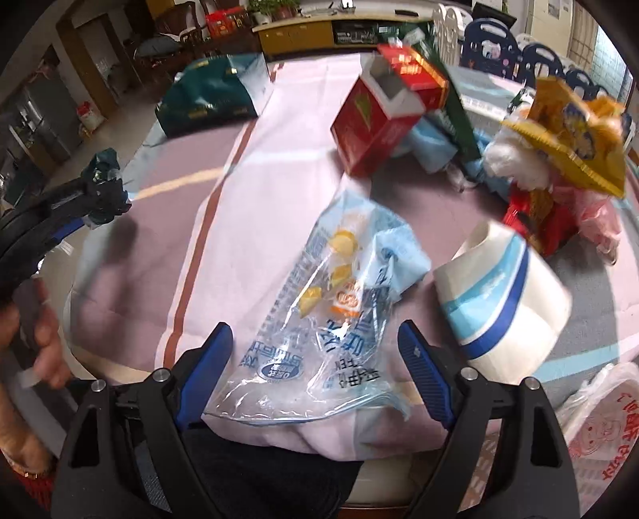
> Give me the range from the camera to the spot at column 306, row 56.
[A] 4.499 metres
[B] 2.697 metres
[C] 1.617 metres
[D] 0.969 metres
[C] 1.617 metres
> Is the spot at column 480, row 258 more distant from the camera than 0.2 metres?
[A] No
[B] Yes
[A] No
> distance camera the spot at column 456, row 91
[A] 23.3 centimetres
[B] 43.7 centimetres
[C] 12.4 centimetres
[C] 12.4 centimetres
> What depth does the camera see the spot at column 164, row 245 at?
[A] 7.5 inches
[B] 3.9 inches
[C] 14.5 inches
[A] 7.5 inches
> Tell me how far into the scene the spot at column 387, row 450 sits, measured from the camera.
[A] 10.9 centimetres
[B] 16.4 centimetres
[A] 10.9 centimetres
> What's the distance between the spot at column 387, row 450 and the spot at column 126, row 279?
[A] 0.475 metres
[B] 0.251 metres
[B] 0.251 metres
